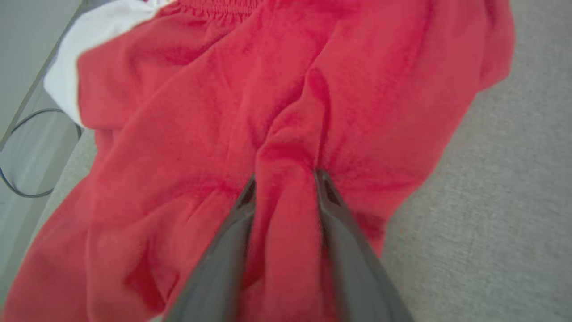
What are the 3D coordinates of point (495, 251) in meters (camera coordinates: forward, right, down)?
(0.086, 0.089, 0.034)

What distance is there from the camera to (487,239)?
87 millimetres

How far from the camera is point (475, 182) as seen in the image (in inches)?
3.60

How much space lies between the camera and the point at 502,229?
0.287 ft

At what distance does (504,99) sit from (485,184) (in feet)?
0.143

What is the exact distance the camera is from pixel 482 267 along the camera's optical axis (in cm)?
8.6

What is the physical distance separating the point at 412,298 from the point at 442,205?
0.135ft

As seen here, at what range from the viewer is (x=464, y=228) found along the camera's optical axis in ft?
0.291

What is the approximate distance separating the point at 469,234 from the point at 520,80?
82 mm

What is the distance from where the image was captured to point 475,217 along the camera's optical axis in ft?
0.292

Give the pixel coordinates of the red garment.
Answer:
[187, 111]

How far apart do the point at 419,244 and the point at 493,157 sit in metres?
0.053

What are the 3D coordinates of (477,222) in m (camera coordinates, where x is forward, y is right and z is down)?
(0.089, 0.082, 0.022)

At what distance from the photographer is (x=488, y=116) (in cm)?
9.6

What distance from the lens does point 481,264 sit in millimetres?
86
